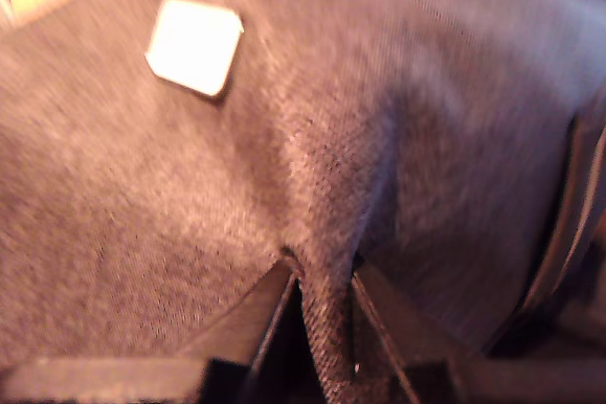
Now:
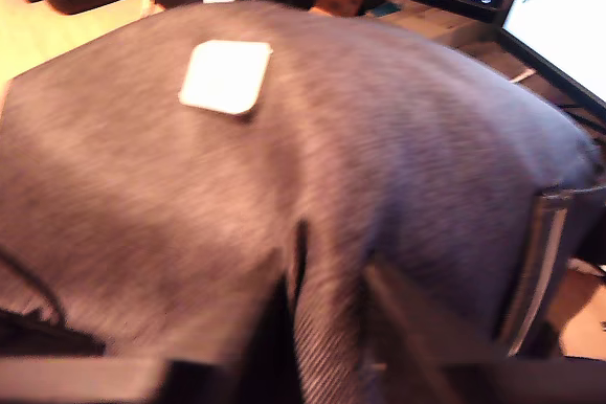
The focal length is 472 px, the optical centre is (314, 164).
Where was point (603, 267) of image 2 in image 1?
out of view
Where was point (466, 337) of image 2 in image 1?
on the gripper
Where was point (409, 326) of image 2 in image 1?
on the gripper
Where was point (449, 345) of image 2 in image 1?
on the gripper
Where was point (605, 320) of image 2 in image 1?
out of view
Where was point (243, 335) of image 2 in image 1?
on the gripper
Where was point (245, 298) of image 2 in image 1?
on the gripper
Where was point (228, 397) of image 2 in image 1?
on the gripper
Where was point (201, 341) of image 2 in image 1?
on the gripper
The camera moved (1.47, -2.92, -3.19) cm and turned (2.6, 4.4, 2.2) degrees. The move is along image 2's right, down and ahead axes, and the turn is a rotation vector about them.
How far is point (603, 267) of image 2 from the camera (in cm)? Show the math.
Same point in image 1: out of view, so can't triangulate
Depth ≈ 42.7 cm
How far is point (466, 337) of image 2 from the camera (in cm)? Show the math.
Same point in image 1: it moves with the camera, so can't triangulate
Depth ≈ 8.5 cm
